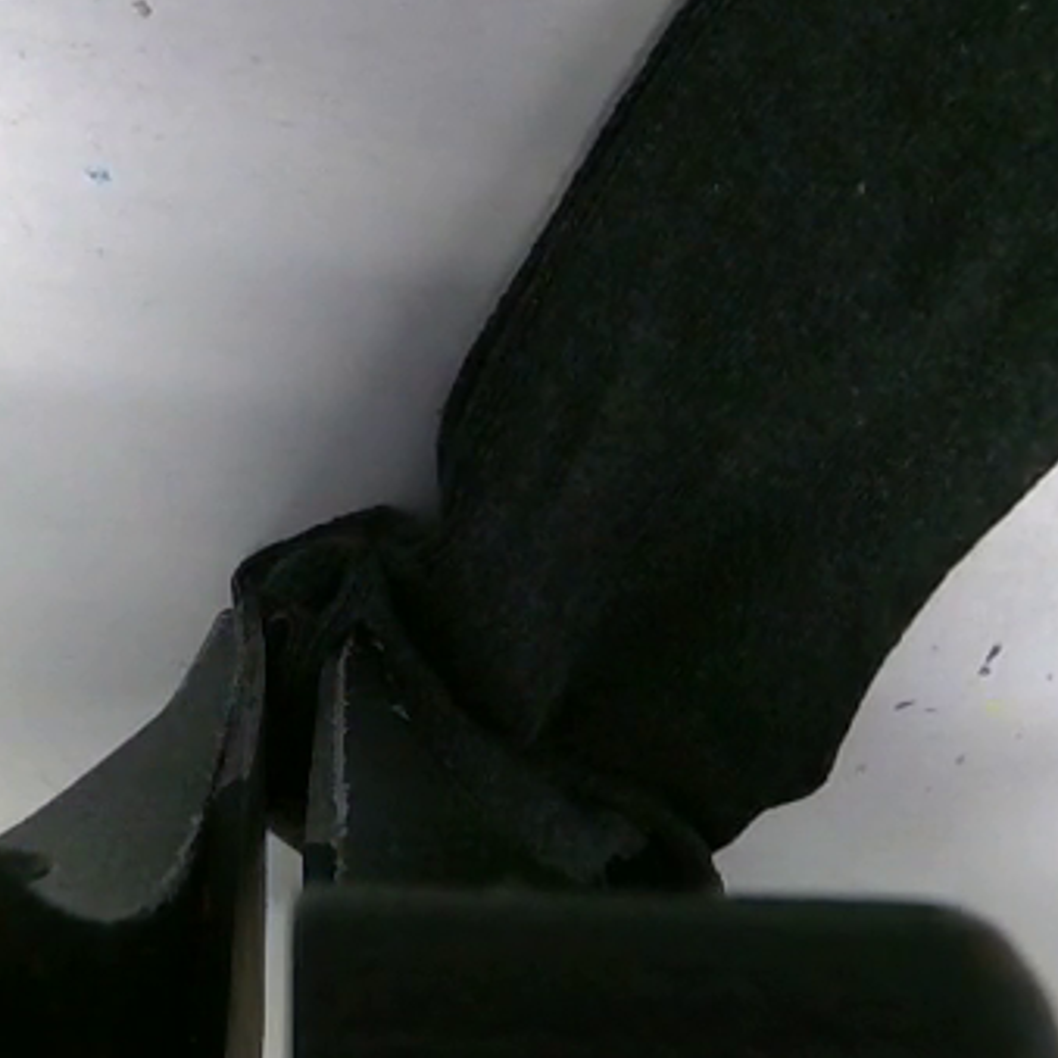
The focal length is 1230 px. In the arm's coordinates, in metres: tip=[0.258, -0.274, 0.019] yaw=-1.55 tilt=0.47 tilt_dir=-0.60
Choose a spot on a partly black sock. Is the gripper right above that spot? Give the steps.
Partly black sock: at (1009, 73)
Where the gripper would land: (291, 603)
Offset right in the image: about 0.085 m
Offset up in the image: about 0.064 m
Image right, in the arm's axes = (cos(yaw), sin(yaw)) = (cos(-1.55), sin(-1.55)) = (0.021, -1.000)
Image up, in the arm's axes = (-sin(yaw), cos(yaw)) = (1.000, 0.021)
Move = offset right * image right + offset up * image up = 0.085 * (0.021, -1.000) + 0.064 * (1.000, 0.021) = (0.066, -0.084) m
Goal = tip + move = (0.258, -0.274) + (0.066, -0.084) = (0.324, -0.358) m
Length of the move = sqrt(0.066^2 + (-0.084)^2) = 0.107 m
Lined up (within 0.02 m)? 0.107 >= 0.02, so no
